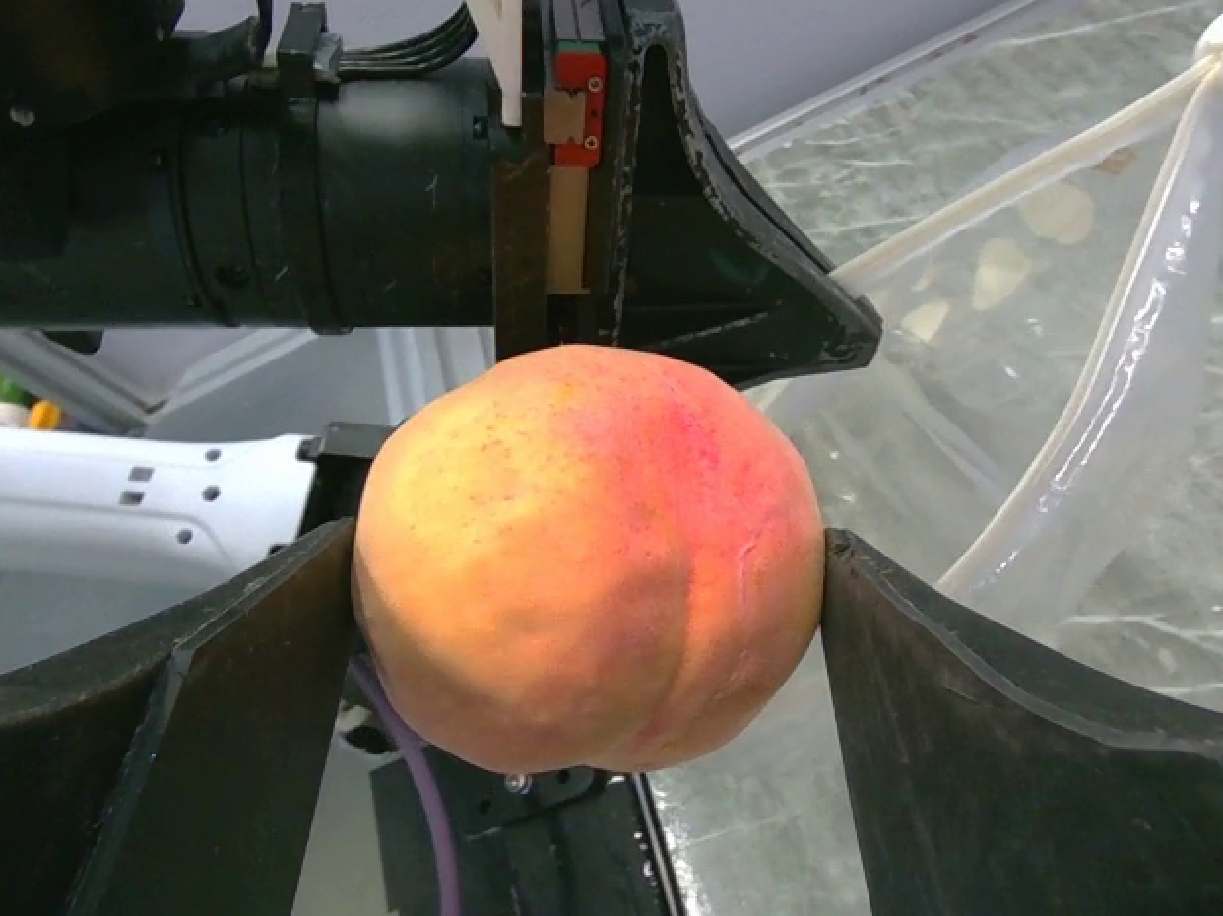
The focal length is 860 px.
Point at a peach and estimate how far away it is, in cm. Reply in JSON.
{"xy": [585, 586], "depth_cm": 11.4}
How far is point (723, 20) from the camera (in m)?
0.53
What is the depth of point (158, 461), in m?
0.33
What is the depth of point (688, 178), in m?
0.17
